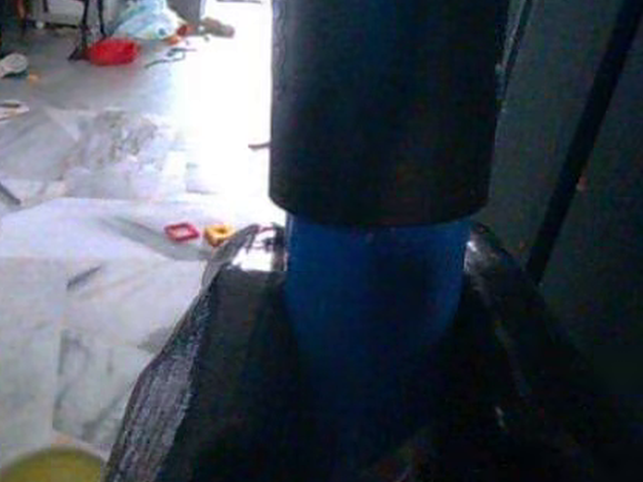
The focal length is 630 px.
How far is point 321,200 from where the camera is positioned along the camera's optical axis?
0.202ft

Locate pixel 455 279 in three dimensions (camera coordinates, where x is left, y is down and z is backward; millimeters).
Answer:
(-14, 4, -68)

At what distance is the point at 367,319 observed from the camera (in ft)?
0.213

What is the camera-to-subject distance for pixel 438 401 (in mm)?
74

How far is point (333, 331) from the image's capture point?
0.219ft

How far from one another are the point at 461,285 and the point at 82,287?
1.353 metres

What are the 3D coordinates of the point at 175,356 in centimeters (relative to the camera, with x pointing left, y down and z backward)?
(1.6, 1.2, -6.8)

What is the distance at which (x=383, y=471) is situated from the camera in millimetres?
75

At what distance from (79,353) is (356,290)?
1192 millimetres

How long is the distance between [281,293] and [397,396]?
0.057ft

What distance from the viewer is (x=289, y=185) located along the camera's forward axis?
0.064m

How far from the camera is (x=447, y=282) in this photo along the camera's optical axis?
0.067 meters

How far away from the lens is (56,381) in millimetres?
1088

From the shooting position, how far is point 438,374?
0.236 ft

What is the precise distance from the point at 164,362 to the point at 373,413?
0.024 metres

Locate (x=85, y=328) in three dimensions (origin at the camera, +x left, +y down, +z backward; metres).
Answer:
(0.456, 0.170, -1.208)

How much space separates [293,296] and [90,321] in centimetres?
125.7
